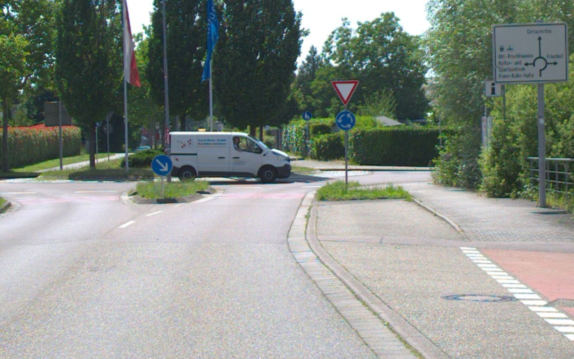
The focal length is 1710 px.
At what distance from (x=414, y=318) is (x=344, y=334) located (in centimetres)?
115

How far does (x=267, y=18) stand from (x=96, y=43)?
293 inches

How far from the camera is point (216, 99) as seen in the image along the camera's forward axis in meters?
79.5

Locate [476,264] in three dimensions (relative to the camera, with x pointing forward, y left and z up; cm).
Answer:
(2256, -249, -110)

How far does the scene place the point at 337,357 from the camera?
1256cm

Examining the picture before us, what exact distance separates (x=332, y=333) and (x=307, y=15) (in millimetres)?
59271

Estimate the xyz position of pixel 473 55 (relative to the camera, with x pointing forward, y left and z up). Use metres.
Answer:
(50.15, -5.45, 3.60)

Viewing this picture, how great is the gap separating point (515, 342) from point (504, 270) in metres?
8.39

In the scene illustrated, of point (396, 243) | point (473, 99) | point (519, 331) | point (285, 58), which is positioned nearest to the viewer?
point (519, 331)

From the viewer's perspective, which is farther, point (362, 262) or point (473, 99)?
point (473, 99)

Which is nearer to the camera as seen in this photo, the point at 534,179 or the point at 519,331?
the point at 519,331

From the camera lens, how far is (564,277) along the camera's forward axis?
2066cm

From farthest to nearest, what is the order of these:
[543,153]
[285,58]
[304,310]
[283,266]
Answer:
1. [285,58]
2. [543,153]
3. [283,266]
4. [304,310]

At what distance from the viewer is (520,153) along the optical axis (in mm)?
43387

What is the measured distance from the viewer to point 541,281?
19.7 m

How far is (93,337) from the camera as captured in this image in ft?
45.4

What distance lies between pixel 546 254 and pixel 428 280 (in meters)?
5.79

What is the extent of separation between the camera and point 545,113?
42016mm

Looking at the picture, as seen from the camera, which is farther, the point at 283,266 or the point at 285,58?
the point at 285,58

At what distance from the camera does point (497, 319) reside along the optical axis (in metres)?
15.1

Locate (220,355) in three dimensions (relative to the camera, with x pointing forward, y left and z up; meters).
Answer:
(12.47, 0.49, -1.27)

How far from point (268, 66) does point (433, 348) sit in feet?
195

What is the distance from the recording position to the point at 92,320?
15109 mm
